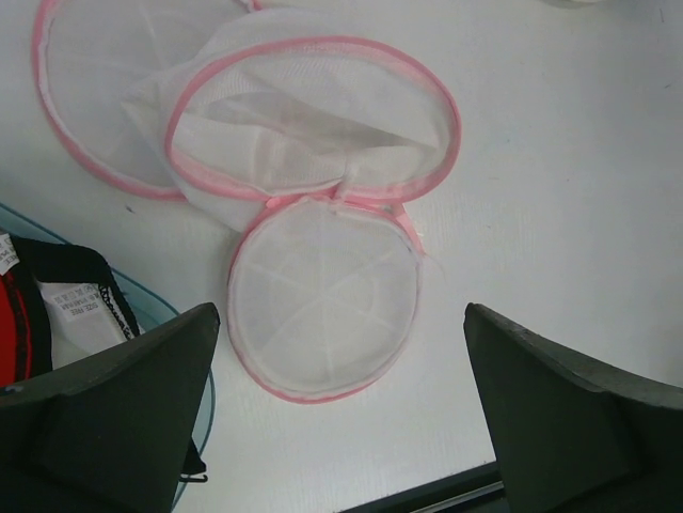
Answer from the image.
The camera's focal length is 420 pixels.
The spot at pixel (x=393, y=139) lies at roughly 11.1 in from the camera.
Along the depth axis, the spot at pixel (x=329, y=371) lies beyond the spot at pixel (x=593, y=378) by 9.9 in.
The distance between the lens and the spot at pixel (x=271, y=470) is 13.2 in.
